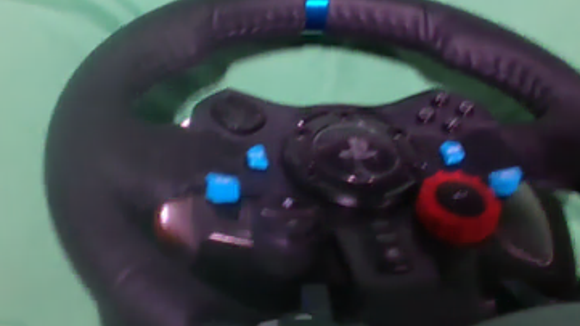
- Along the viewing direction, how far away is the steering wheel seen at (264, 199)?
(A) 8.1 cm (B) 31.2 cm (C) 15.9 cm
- B
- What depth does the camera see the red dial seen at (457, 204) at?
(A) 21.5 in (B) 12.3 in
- B
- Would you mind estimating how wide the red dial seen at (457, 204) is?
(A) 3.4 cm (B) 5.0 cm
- A
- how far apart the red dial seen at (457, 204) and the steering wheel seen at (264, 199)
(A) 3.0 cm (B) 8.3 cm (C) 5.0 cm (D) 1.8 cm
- B
